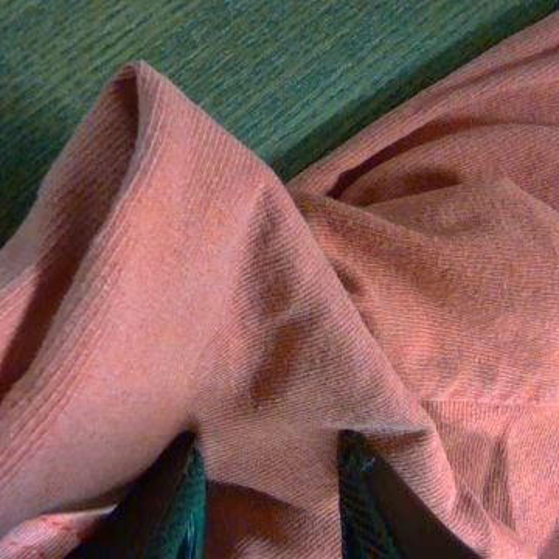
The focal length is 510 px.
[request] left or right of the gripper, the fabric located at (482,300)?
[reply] right
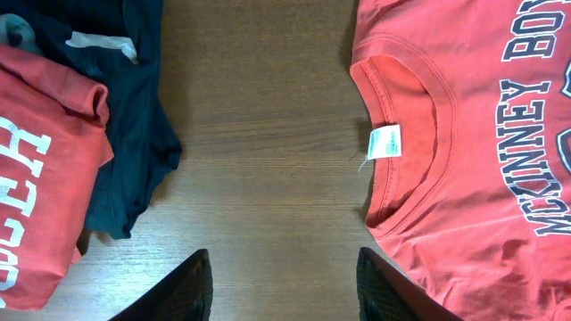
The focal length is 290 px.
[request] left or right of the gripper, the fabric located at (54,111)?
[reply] left
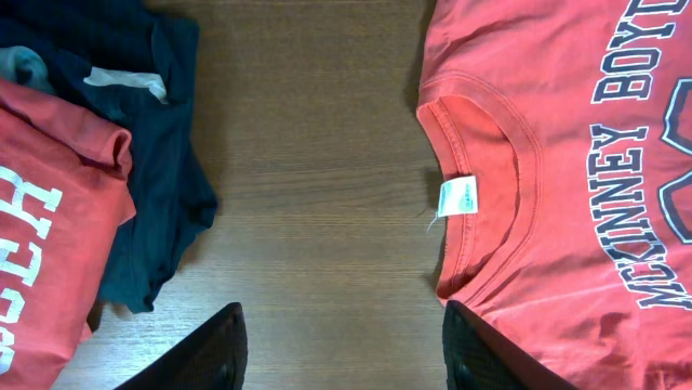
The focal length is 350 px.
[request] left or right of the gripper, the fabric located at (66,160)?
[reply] left
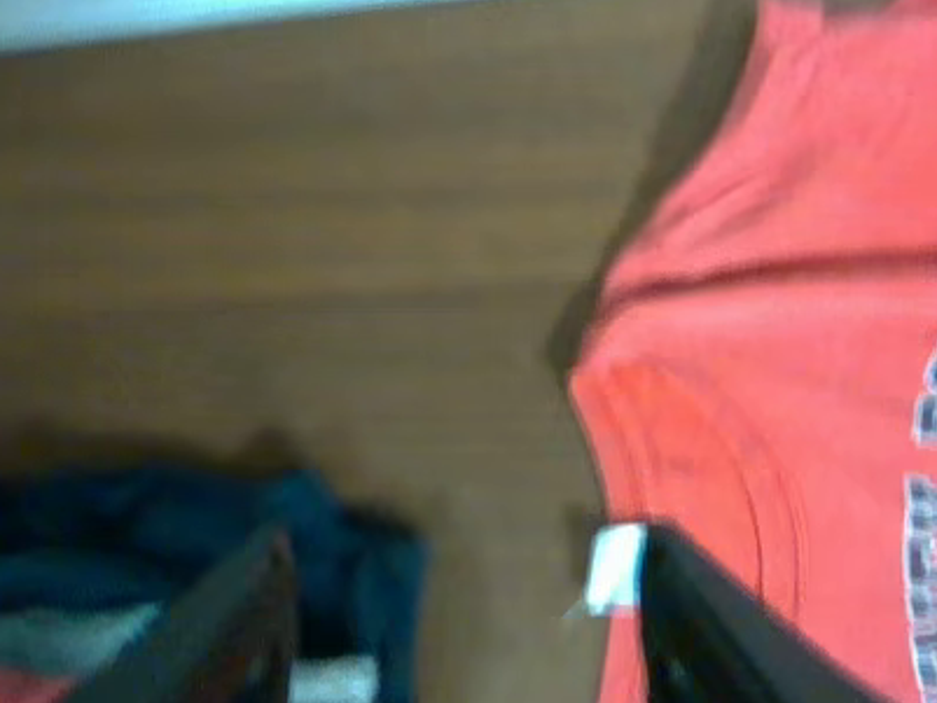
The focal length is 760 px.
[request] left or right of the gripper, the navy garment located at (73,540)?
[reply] left
